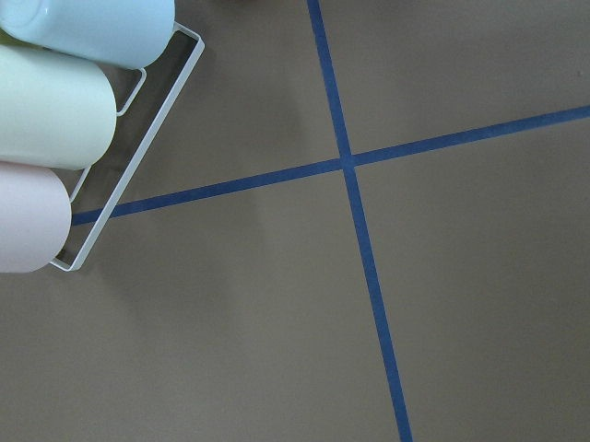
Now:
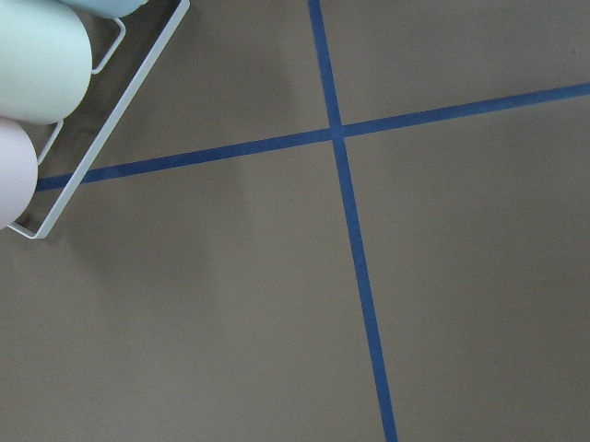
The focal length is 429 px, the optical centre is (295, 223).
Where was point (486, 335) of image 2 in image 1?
[499, 354]
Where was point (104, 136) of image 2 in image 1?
[130, 173]
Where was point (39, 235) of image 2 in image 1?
[73, 267]
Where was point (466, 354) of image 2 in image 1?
[480, 374]
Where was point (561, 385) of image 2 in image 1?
[577, 403]
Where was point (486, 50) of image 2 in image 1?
[490, 76]
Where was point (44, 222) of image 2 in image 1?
[78, 255]
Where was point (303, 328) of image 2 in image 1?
[320, 349]
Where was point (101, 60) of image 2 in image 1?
[125, 103]
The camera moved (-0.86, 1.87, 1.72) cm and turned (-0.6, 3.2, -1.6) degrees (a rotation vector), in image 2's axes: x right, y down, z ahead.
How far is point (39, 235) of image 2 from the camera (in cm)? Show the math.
In image 1: (73, 267)
Lens distortion: small
With the camera's turn undone = (73, 267) rotated by (0.6, -3.2, 1.6) degrees = (41, 257)
Parallax in y = 257 - 235 = 22 px
Pixels from centre = 257 - 223 = 34 px
Depth = (focal length × move down - pixels from centre × move ahead) / parallax = (429 × 1.87 - 34 × 1.72) / 22 = (802.23 - 58.48) / 22 = 743.75 / 22 = 33.8 cm
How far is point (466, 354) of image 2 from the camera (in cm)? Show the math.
In image 1: (480, 374)
Lens distortion: small
With the camera's turn undone = (480, 374) rotated by (0.6, -3.2, 1.6) degrees = (448, 370)
Parallax in x = 448 - 466 = -18 px
Pixels from centre = 448 - 295 = 153 px
Depth = (focal length × move right - pixels from centre × move ahead) / parallax = (429 × (-0.86) - 153 × 1.72) / (-18) = (-368.94 - 263.16) / (-18) = -632.1 / (-18) = 35.1 cm
